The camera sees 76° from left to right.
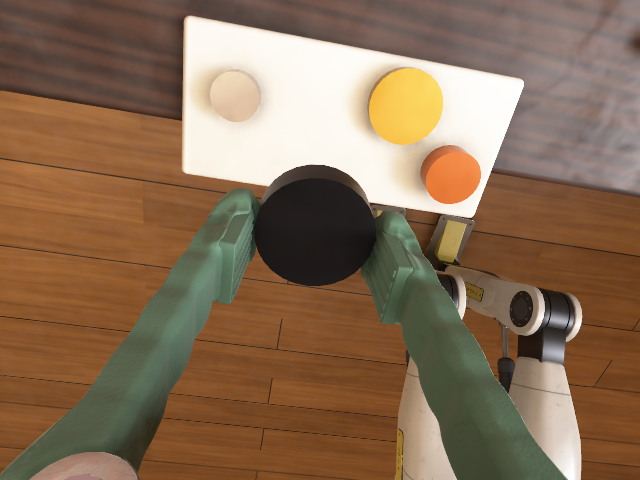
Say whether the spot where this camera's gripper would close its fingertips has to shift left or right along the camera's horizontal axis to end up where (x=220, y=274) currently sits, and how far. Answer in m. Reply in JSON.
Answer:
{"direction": "left", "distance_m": 0.031}

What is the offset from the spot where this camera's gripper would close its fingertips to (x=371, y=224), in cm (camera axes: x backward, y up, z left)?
(1.6, 0.4, -2.3)

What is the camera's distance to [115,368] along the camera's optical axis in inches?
3.39

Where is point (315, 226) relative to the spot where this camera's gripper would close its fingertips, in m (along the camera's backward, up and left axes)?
(0.016, 0.004, -0.002)

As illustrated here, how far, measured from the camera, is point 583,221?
48.17 inches

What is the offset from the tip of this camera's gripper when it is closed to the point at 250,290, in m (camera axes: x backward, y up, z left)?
(-1.149, -0.164, 0.220)

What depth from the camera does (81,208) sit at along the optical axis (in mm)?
1183

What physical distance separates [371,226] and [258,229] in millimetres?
44

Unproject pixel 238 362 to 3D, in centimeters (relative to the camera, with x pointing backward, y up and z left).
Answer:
(-147.4, -43.7, 29.1)

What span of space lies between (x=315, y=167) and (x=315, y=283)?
4.8cm

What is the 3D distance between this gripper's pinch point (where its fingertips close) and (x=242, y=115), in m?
0.172

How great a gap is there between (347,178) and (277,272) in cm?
4.8

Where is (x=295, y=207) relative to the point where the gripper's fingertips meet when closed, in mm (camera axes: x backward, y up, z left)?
(20, 11, 6)

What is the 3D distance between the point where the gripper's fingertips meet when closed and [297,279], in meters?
0.020

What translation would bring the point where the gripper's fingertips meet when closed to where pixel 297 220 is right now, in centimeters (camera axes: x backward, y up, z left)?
(1.7, 0.6, 0.5)

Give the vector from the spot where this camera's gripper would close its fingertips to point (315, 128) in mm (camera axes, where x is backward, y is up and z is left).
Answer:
(-153, 88, 0)

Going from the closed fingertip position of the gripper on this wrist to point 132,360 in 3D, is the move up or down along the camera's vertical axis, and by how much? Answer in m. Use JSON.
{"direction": "down", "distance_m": 0.027}

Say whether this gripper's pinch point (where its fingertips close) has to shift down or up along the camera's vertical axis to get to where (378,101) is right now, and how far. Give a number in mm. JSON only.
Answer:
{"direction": "up", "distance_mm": 102}

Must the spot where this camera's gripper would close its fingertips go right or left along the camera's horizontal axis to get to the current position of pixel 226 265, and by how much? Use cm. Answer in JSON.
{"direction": "left", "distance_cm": 2.8}

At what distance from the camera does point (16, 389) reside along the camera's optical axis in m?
1.523
